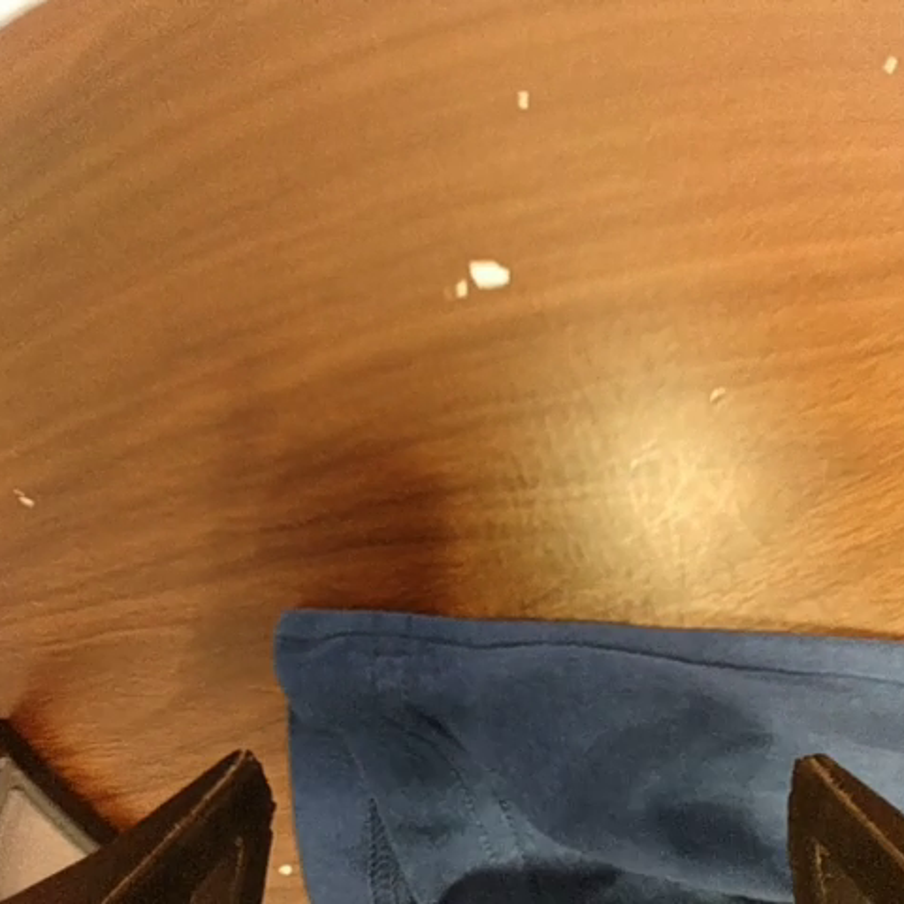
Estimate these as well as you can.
[request] What's the fingertip-to-target distance if the target is the clothing @ [483, 761], in inches?
[reply] 1
